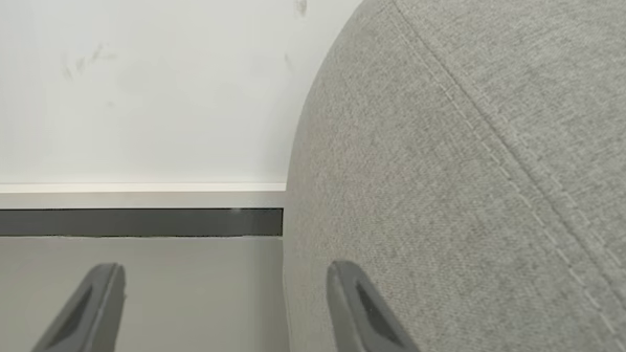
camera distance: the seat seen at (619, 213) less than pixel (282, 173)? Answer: Yes.
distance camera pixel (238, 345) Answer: Roughly 45.4 centimetres.
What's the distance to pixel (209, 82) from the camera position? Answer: Roughly 46.6 centimetres.
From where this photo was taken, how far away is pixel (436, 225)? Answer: Estimated at 15.9 centimetres.
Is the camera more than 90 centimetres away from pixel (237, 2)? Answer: No.
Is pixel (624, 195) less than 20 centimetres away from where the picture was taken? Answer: Yes.
